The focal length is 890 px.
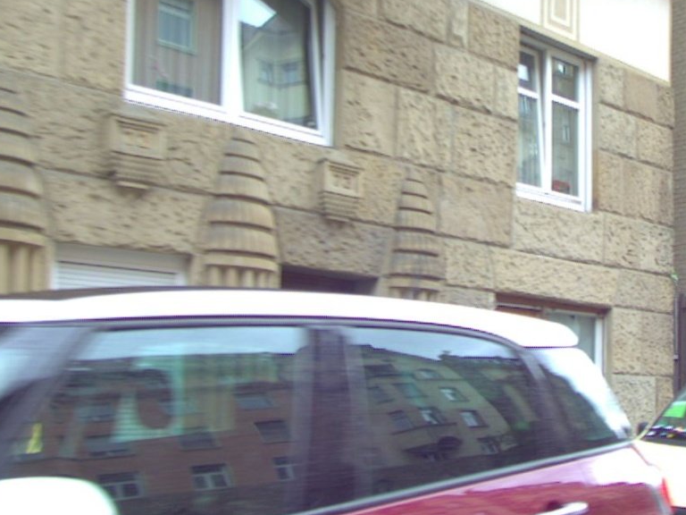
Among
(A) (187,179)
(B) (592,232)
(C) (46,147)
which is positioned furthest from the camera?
(B) (592,232)

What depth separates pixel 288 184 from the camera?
7.61 meters

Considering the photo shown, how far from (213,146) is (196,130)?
6.7 inches

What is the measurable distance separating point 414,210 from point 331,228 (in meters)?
0.94

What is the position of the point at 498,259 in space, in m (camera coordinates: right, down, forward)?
(1.63, 0.03, 9.17)

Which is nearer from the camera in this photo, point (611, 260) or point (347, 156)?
point (347, 156)

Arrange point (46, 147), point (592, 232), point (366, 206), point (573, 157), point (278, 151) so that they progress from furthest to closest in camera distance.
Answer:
point (573, 157) → point (592, 232) → point (366, 206) → point (278, 151) → point (46, 147)

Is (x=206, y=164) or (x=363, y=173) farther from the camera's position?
(x=363, y=173)

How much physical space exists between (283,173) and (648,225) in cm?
536

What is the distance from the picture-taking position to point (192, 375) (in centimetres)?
202

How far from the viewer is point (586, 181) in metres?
10.4

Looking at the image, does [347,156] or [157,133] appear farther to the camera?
[347,156]

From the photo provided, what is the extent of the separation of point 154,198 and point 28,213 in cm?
104

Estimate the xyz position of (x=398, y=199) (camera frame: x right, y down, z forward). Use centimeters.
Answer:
(53, -51, 836)

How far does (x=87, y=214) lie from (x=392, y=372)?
15.1 feet

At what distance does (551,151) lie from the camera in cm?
1011

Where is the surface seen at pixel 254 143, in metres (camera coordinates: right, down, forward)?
(-0.71, -0.88, 7.41)

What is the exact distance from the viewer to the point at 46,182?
6.36m

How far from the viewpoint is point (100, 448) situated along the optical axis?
3.20 meters

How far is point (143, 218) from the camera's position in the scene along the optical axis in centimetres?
678

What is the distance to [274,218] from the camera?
7.37 metres

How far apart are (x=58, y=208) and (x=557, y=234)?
5.53m

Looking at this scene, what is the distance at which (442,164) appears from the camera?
345 inches
